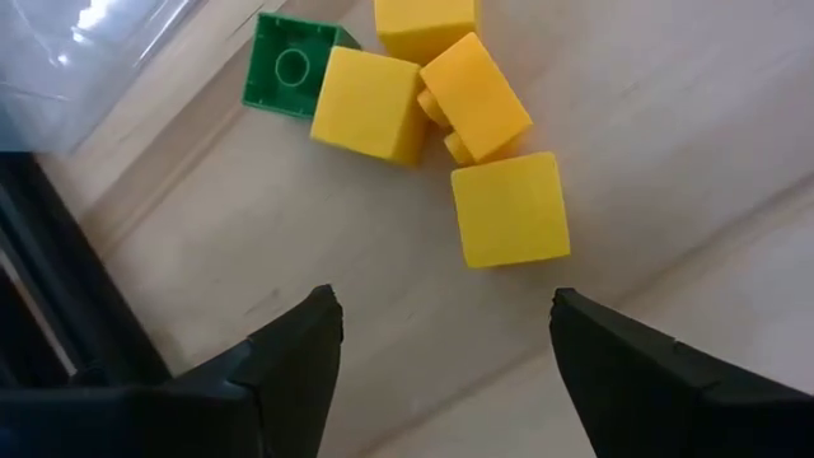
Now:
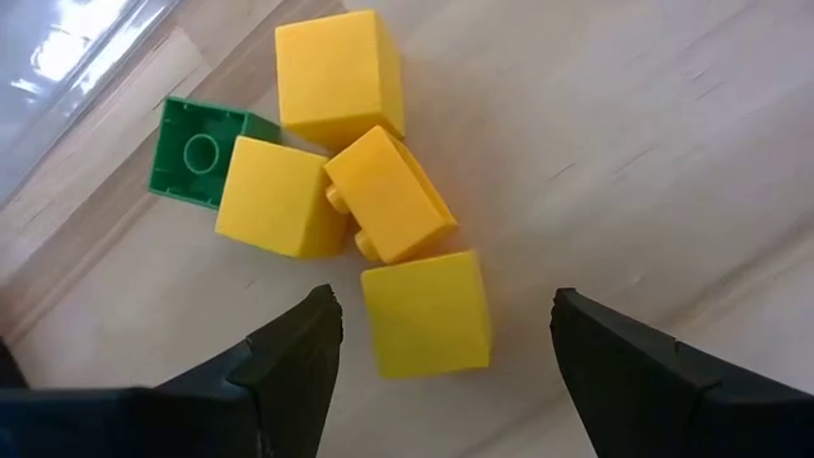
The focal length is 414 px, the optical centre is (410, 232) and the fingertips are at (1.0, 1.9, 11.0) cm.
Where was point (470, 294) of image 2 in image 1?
[552, 191]
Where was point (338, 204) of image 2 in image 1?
[430, 108]
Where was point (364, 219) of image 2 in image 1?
[456, 122]
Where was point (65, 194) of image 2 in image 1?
[149, 117]
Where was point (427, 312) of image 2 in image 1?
[513, 207]
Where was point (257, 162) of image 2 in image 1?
[352, 70]
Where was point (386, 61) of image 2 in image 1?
out of view
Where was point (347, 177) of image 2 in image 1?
[441, 82]
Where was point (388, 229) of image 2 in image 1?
[480, 130]
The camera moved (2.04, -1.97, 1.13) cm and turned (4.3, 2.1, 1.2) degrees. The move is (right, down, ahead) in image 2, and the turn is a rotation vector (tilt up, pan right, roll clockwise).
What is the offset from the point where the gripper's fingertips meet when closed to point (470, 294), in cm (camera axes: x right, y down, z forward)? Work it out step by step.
In image 1: (552, 191)
Lens distortion: small
Without the rotation = (552, 191) rotated by (-4.3, -2.1, -1.2) degrees = (534, 220)
Disparity in y = 220 - 294 = -74 px
Pixels from centre = 220 - 232 = -12 px
Depth = (focal length * move down - pixels from centre * move ahead) / disparity = (414 * (-1.97) - (-12) * 1.13) / (-74) = (-815.58 - (-13.56)) / (-74) = -802.02 / (-74) = 10.8 cm
Right of the camera = (x - centre x) * depth / focal length = (470 - 410) * 10.8 / 414 = 1.6 cm
Down from the camera = (y - centre y) * depth / focal length = (294 - 232) * 10.8 / 414 = 1.6 cm
Offset = (right, down, depth) - fingertips = (1.6, 1.6, 10.8) - (1.0, 1.9, 11.0) = (0.6, -0.3, -0.2) cm
If I closed now, would that point be between the fingertips? yes
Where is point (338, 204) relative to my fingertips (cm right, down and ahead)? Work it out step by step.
In image 1: (430, 108)
Lens distortion: small
Without the rotation = (430, 108) rotated by (-4.3, -2.1, -1.2) degrees = (412, 141)
Disparity in x = 412 - 338 = 74 px
Pixels from centre = 412 - 410 = 2 px
Depth = (focal length * move right - pixels from centre * move ahead) / disparity = (414 * 2.04 - 2 * 1.13) / 74 = (844.56 - 2.26) / 74 = 842.3 / 74 = 11.4 cm
Right of the camera = (x - centre x) * depth / focal length = (338 - 410) * 11.4 / 414 = -2.0 cm
Down from the camera = (y - centre y) * depth / focal length = (204 - 232) * 11.4 / 414 = -0.8 cm
Offset = (right, down, depth) - fingertips = (-2.0, -0.8, 11.4) - (1.0, 1.9, 11.0) = (-3.0, -2.7, 0.4) cm
If I closed now, would that point be between the fingertips? no
